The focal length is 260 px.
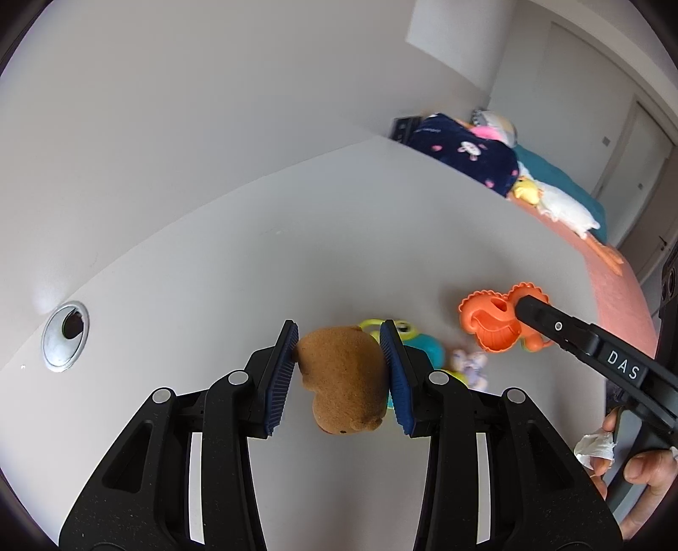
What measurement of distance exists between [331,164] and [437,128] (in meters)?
0.373

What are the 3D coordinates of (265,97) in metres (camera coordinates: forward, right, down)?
(0.219, -0.078, -0.178)

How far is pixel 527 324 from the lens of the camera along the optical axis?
0.458ft

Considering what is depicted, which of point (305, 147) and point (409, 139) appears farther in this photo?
point (409, 139)

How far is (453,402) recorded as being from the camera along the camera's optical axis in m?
0.063

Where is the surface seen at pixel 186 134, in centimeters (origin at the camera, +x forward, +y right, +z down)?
(17.4, -13.3, -11.7)

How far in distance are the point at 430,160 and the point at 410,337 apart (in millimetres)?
407

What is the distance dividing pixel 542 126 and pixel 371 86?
2.827 metres

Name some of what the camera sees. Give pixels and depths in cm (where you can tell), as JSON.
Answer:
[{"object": "orange toy", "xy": [491, 326], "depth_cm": 16.1}, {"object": "brown plush bear", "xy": [344, 382], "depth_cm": 8.8}, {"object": "white table", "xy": [254, 254], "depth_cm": 20.9}, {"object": "metal cable grommet", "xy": [65, 335]}]

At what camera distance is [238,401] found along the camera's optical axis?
0.219ft

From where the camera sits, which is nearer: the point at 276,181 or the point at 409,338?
the point at 409,338

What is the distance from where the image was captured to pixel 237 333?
0.159 m

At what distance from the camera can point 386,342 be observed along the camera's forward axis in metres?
0.105

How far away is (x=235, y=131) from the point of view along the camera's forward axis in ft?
0.715

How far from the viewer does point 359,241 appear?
242 millimetres

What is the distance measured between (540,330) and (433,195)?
0.258 meters

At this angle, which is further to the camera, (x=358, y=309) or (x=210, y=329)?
(x=358, y=309)

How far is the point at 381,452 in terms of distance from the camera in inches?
4.84
